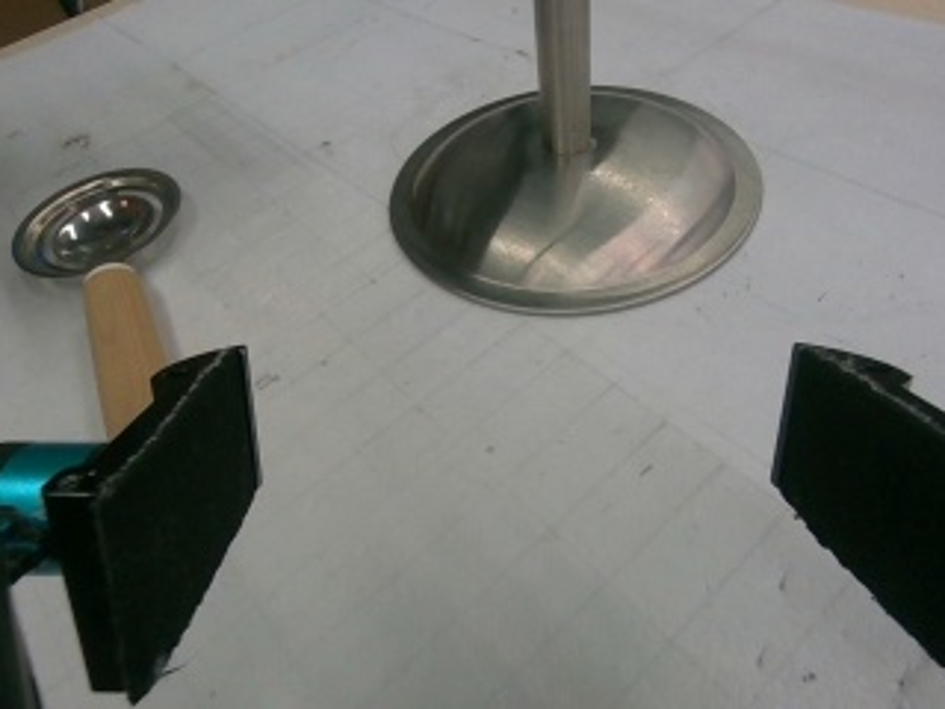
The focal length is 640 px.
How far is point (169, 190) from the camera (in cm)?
29.1
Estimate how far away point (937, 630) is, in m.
0.070
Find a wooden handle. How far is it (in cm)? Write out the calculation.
Location: (128, 355)
Endpoints: (92, 353), (159, 342)
Apparent size = √((159 - 92)² + (353 - 342)²) = 68 px
Physical size ≈ 2.2 cm
Depth = focal length × physical size / apparent size = 640 × 2.2 / 68 = 20.7 cm
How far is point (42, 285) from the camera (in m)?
0.278
